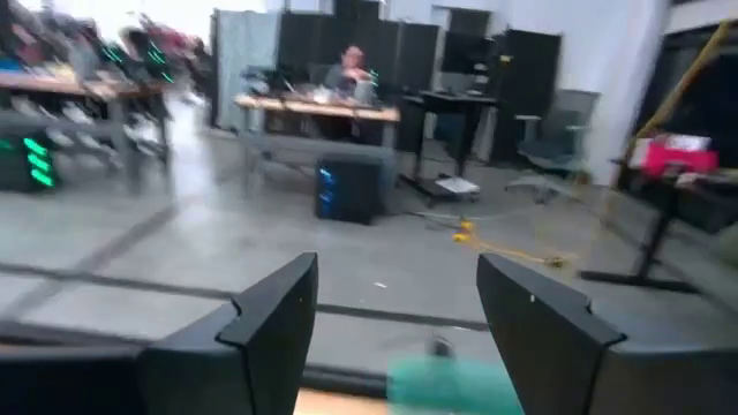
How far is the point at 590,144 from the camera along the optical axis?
452.7cm

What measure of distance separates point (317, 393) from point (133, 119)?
11.073 feet

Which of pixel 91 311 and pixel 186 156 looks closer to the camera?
pixel 91 311

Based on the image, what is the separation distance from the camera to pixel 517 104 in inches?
167.34

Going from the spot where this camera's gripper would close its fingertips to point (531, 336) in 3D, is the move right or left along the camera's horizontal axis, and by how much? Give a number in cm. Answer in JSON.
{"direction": "right", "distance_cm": 2.4}

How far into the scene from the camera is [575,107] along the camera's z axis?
12.292 feet

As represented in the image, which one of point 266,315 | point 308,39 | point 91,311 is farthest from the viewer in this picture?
point 308,39

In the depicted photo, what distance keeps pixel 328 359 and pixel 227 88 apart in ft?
15.195

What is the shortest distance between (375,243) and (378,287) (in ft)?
1.785

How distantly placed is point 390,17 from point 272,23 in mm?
1520

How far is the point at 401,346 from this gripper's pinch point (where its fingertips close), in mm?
1704

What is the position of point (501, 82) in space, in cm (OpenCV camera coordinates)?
(113.9, -104.1, 318.3)

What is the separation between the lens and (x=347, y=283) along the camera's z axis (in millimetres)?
2128

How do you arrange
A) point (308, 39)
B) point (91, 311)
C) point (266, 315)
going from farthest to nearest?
point (308, 39) → point (91, 311) → point (266, 315)

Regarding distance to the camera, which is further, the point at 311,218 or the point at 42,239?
the point at 311,218

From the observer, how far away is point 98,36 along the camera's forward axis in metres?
3.030

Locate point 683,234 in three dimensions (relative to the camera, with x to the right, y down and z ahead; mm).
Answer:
(2864, 272, 3369)

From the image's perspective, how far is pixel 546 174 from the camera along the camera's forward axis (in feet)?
14.593

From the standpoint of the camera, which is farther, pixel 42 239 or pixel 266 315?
pixel 42 239

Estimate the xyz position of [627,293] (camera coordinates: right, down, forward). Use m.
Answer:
(1.622, 0.552, 2.315)

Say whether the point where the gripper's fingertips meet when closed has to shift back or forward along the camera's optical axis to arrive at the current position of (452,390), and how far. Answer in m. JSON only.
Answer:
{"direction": "forward", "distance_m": 0.245}

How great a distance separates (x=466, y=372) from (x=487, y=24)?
4.986 metres

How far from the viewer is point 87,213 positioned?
258.5cm

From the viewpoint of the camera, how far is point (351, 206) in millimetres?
2892

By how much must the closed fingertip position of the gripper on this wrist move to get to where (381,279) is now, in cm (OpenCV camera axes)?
(7.1, 42.0, 209.5)

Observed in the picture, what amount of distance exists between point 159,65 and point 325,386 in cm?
361.7

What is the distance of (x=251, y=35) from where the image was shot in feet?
16.140
